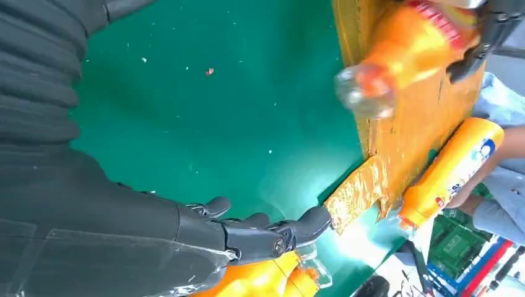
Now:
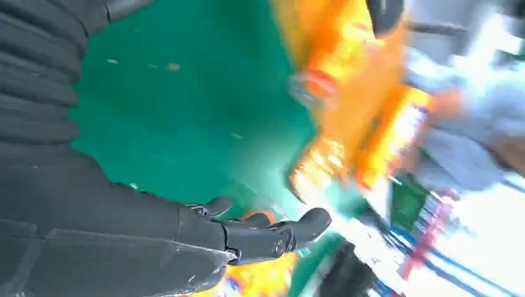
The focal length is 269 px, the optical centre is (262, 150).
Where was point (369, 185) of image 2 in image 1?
[414, 220]
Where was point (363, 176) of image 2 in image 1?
[408, 210]
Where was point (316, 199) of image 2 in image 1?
[351, 229]
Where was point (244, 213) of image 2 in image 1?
hidden
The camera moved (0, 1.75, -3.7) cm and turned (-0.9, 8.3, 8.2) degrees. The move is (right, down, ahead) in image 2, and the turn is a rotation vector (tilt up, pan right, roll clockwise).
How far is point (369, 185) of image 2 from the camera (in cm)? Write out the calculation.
Match in image 1: (414, 220)
Lens distortion: small
With the camera's turn undone = (414, 220) rotated by (0.9, -8.3, -8.2) degrees = (373, 193)
Shift in y = 193 - 185 = 8 px, too small to triangulate
Depth: about 58.3 cm
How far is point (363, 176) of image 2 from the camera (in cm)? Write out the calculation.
Match in image 1: (408, 210)
Lens distortion: small
With the camera's turn undone = (408, 210) rotated by (0.9, -8.3, -8.2) degrees = (367, 185)
Shift in y = 185 - 176 = 9 px, too small to triangulate
Depth: about 58.4 cm
